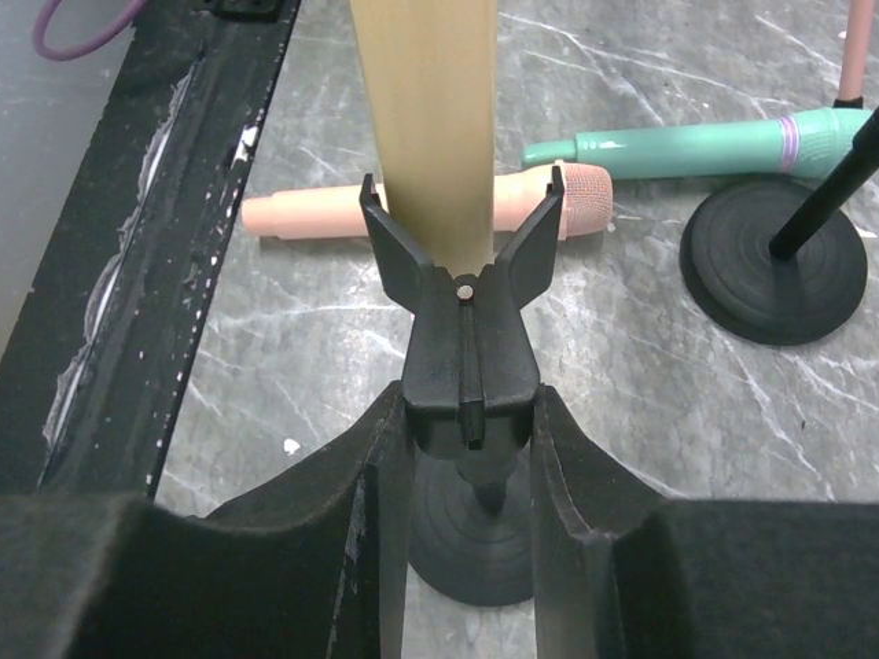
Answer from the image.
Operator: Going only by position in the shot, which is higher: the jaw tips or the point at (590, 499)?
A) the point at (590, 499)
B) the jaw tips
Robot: B
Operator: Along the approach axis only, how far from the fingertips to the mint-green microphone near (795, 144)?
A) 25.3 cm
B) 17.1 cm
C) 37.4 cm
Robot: A
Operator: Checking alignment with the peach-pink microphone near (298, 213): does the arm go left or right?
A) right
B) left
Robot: B
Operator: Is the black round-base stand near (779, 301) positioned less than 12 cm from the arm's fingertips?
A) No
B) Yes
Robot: A
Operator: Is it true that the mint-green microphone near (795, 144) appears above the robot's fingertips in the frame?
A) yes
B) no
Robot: A
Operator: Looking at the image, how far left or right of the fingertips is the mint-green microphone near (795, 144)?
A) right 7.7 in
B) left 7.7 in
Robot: A
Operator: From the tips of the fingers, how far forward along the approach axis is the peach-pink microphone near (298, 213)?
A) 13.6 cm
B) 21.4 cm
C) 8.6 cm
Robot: B
